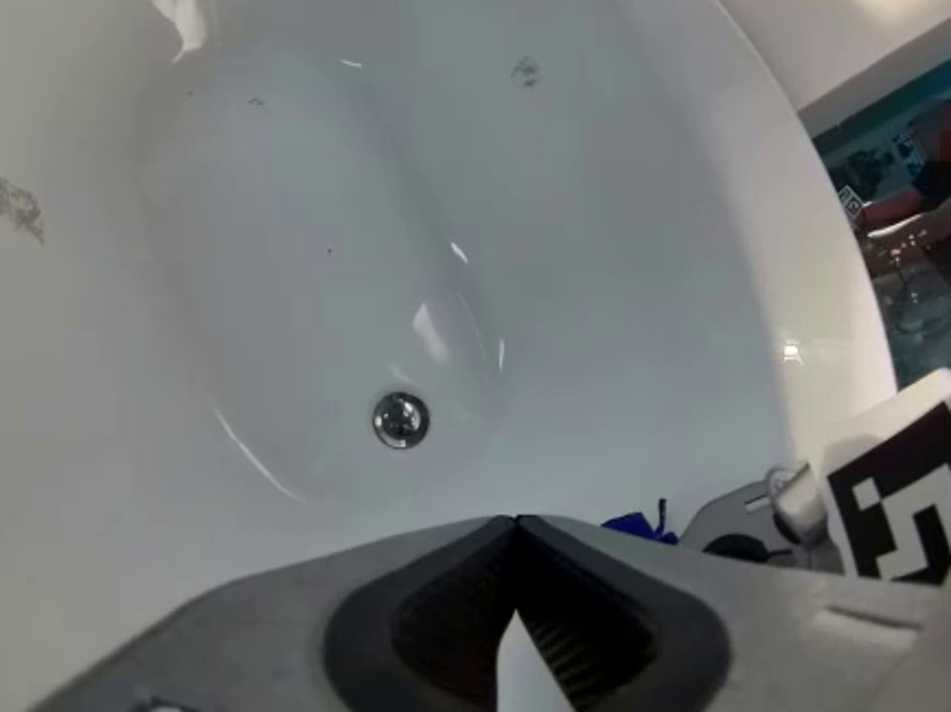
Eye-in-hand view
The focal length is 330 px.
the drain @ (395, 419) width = 7.0 cm
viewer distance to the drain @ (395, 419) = 37.4 cm
